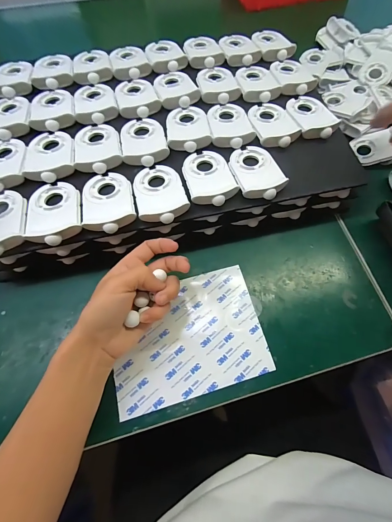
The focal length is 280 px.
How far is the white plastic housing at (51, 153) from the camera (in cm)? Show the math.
Opposite edges: (22, 167), (74, 167)
Physical size ≈ 6.6 cm
Size in the image = 74 - 22 = 52 px
Depth = focal length · physical size / size in the image = 280 · 6.6 / 52 = 35.5 cm
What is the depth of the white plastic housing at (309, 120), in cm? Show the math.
Opposite edges: (289, 99), (329, 137)
Physical size ≈ 7.8 cm
Size in the image = √((329 - 289)² + (137 - 99)²) = 55 px
Depth = focal length · physical size / size in the image = 280 · 7.8 / 55 = 39.7 cm
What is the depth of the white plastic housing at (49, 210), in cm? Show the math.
Opposite edges: (57, 182), (57, 245)
Physical size ≈ 7.2 cm
Size in the image = 245 - 182 = 63 px
Depth = focal length · physical size / size in the image = 280 · 7.2 / 63 = 32.0 cm
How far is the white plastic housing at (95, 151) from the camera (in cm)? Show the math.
Opposite edges: (99, 125), (98, 173)
Physical size ≈ 6.3 cm
Size in the image = √((99 - 98)² + (173 - 125)²) = 48 px
Depth = focal length · physical size / size in the image = 280 · 6.3 / 48 = 36.8 cm
